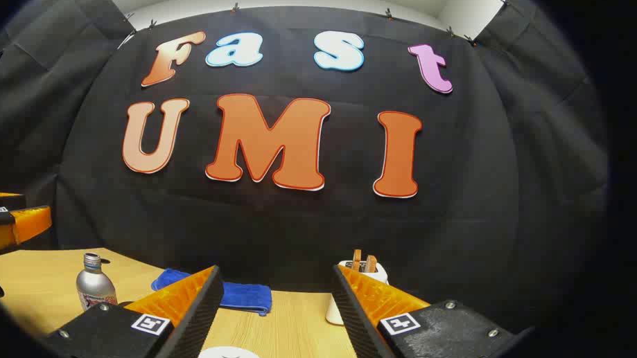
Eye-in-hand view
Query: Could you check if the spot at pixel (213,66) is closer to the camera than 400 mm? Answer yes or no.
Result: No.
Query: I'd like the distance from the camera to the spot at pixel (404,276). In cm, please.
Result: 64.9 cm.
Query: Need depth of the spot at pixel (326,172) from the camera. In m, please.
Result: 0.644 m.
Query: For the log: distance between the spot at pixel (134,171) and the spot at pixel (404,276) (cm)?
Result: 102.5 cm.
